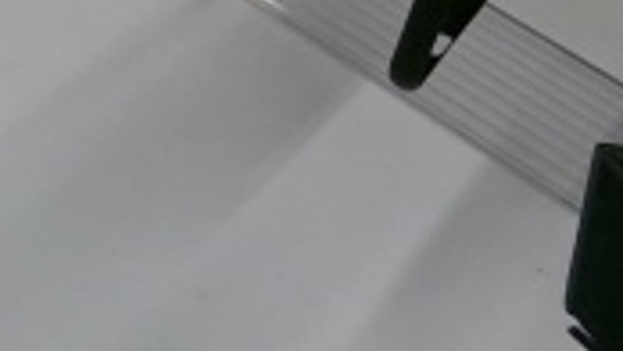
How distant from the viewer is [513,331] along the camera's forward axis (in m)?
0.34

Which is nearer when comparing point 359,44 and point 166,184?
point 166,184

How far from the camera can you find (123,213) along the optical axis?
0.32m

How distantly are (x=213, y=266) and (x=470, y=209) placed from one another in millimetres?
125

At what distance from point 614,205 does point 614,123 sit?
346 millimetres

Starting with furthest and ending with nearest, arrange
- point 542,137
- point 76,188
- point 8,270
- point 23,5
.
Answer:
point 542,137, point 23,5, point 76,188, point 8,270

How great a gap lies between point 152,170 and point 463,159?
149mm

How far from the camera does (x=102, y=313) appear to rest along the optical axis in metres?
0.29

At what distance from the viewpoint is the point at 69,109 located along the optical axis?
34.3cm

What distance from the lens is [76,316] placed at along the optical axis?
289mm

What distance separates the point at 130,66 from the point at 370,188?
12.7cm

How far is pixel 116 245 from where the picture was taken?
310 mm

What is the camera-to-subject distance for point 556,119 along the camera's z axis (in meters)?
0.41

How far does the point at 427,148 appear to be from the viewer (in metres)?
0.38

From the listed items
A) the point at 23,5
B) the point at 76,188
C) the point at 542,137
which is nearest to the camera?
the point at 76,188

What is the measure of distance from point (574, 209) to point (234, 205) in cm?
16.2

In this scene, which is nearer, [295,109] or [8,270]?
[8,270]

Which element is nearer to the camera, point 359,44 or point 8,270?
point 8,270

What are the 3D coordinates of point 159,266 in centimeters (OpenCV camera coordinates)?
(-6.2, 3.7, 31.0)

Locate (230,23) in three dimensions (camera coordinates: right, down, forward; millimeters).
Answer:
(-42, -78, 397)

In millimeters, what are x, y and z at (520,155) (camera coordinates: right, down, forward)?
(99, -9, 392)

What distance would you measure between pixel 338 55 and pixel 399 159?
66mm

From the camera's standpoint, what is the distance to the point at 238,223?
1.087ft
